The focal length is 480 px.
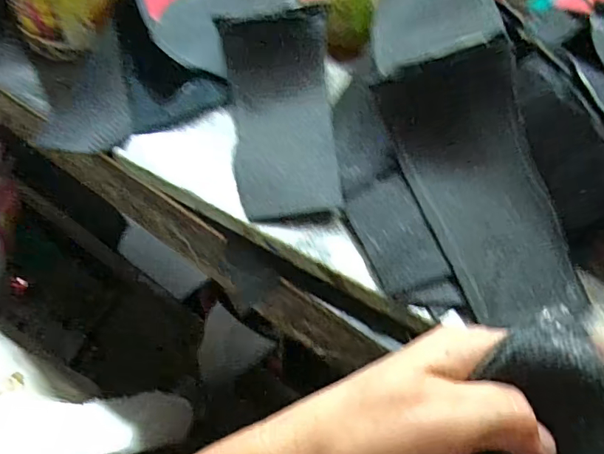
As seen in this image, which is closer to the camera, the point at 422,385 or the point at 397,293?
the point at 422,385

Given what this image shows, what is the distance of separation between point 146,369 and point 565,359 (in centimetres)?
118.4

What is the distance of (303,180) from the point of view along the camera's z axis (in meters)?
0.38

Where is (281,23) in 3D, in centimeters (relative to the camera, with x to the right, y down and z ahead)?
(-1.8, -18.0, 42.7)

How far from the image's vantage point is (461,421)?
164 millimetres

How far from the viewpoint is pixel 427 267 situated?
329 mm

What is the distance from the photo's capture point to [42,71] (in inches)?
19.40

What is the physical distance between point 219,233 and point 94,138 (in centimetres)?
15.7

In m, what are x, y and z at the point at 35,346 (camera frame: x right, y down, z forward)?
(-0.596, 0.266, 1.072)

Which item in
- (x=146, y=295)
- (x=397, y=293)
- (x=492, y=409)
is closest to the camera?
(x=492, y=409)

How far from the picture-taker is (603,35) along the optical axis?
16.15 inches

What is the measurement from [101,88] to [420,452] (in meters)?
0.44

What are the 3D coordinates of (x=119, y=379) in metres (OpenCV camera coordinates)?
(-0.447, 0.375, 1.180)

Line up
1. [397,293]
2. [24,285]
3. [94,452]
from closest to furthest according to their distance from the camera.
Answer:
[397,293] < [94,452] < [24,285]

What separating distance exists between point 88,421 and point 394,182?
34.1 cm

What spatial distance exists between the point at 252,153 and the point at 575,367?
0.939 feet

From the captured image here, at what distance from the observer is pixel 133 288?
120.7 centimetres

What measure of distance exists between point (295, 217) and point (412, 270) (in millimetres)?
95

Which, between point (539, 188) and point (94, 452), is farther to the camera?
point (94, 452)

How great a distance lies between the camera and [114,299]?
1190mm

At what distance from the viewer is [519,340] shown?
0.609 ft

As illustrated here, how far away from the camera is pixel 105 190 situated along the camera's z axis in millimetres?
475
